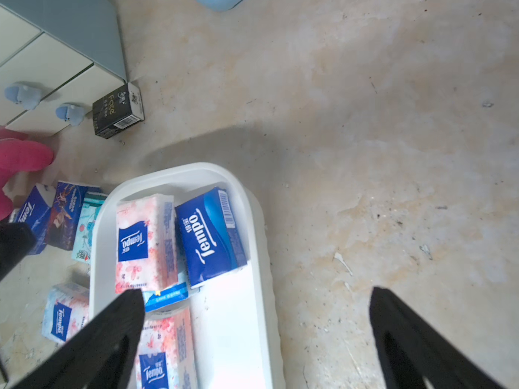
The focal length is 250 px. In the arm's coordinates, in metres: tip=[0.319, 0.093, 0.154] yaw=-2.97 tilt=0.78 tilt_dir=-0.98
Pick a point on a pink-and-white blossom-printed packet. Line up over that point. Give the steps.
Pink-and-white blossom-printed packet: pixel (147, 272)
Spot straight below the gripper: (307, 260)
Gap right in the image ≈ -0.119 m
Gap up in the image ≈ -0.008 m
Image right, in the arm's axes = (cos(yaw), sin(yaw)) = (cos(-2.97), sin(-2.97)) = (-0.985, -0.171)
Image up, in the arm's axes = (-sin(yaw), cos(yaw)) = (0.171, -0.985)
Move = gap right * image right + gap up * image up = -0.119 * (-0.985, -0.171) + (-0.008) * (0.171, -0.985) = (0.116, 0.028) m
New position = tip + move = (0.319, 0.093) + (0.116, 0.028) = (0.435, 0.121) m
Distance to move = sqrt(0.116^2 + 0.028^2) = 0.119 m
Lined up to begin with (within 0.02 m)? 0.119 >= 0.02, so no
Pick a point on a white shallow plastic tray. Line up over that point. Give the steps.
White shallow plastic tray: pixel (234, 318)
Spot straight below the gripper: (307, 260)
Gap right in the image ≈ -0.070 m
Gap up in the image ≈ -0.053 m
Image right, in the arm's axes = (cos(yaw), sin(yaw)) = (cos(-2.97), sin(-2.97)) = (-0.985, -0.171)
Image up, in the arm's axes = (-sin(yaw), cos(yaw)) = (0.171, -0.985)
Move = gap right * image right + gap up * image up = -0.070 * (-0.985, -0.171) + (-0.053) * (0.171, -0.985) = (0.060, 0.064) m
New position = tip + move = (0.319, 0.093) + (0.060, 0.064) = (0.379, 0.157) m
Distance to move = sqrt(0.060^2 + 0.064^2) = 0.088 m
Lined up to begin with (within 0.02 m)? 0.088 >= 0.02, so no
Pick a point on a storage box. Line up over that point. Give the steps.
Storage box: pixel (118, 111)
Spot straight below the gripper: (307, 260)
Gap right in the image ≈ -0.222 m
Gap up in the image ≈ 0.157 m
Image right, in the arm's axes = (cos(yaw), sin(yaw)) = (cos(-2.97), sin(-2.97)) = (-0.985, -0.171)
Image up, in the arm's axes = (-sin(yaw), cos(yaw)) = (0.171, -0.985)
Move = gap right * image right + gap up * image up = -0.222 * (-0.985, -0.171) + 0.157 * (0.171, -0.985) = (0.246, -0.117) m
New position = tip + move = (0.319, 0.093) + (0.246, -0.117) = (0.565, -0.024) m
Distance to move = sqrt(0.246^2 + (-0.117)^2) = 0.272 m
Lined up to begin with (within 0.02 m)? 0.272 >= 0.02, so no
